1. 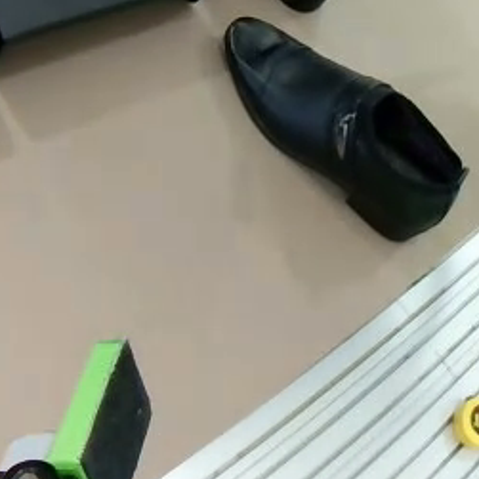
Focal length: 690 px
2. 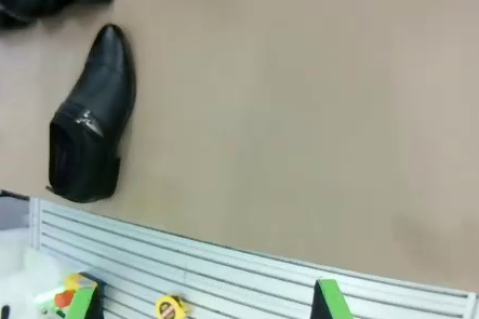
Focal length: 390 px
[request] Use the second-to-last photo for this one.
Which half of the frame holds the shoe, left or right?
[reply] right
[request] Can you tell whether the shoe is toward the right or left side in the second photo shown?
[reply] left
